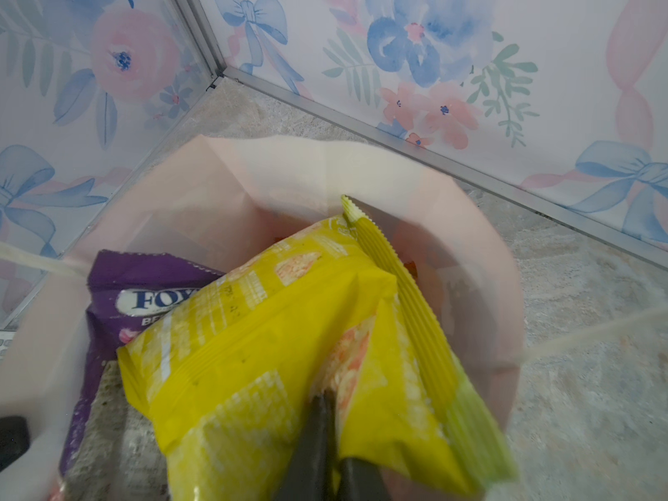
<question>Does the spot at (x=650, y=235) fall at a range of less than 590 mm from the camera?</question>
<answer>Yes</answer>
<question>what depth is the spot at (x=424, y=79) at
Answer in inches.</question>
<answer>The depth is 14.6 in.</answer>
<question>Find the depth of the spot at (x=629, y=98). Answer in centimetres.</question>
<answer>27.8 cm.</answer>
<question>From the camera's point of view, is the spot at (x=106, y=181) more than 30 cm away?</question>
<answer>Yes</answer>
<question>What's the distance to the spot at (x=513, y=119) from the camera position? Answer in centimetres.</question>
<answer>Depth: 35.0 cm.</answer>
